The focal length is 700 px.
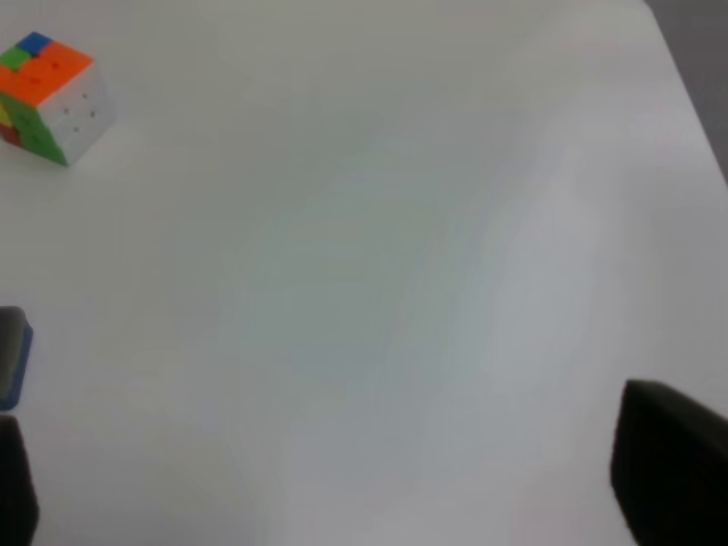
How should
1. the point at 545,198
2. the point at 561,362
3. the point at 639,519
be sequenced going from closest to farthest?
the point at 639,519
the point at 561,362
the point at 545,198

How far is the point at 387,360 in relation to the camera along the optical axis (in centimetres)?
40.1

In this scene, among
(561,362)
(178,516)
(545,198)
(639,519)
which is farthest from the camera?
(545,198)

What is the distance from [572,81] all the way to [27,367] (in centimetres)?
42.6

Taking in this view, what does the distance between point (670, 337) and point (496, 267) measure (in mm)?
110

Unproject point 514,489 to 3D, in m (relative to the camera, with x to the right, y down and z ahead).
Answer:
(0.074, 0.105, 0.363)

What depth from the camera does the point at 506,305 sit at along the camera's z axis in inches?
16.72

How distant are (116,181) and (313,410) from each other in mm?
209

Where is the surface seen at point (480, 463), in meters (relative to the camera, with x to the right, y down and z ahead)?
(0.058, 0.093, 0.370)

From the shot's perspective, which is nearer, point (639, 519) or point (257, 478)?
point (639, 519)

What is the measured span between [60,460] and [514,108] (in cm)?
38.0

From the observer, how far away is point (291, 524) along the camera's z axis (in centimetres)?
34.8

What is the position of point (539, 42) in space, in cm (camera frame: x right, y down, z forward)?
(13.5, -19.5, 56.1)

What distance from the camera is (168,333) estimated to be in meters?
0.403

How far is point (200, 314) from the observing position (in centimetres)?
41.1

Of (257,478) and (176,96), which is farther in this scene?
(176,96)

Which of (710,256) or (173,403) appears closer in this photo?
(173,403)

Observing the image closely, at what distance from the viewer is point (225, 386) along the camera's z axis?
0.387 meters

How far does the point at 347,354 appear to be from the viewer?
40.1cm

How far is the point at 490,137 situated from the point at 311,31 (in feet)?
0.565

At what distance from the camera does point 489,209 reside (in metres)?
0.465

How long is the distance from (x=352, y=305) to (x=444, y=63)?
0.232 metres

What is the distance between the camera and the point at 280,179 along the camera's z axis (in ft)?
1.545
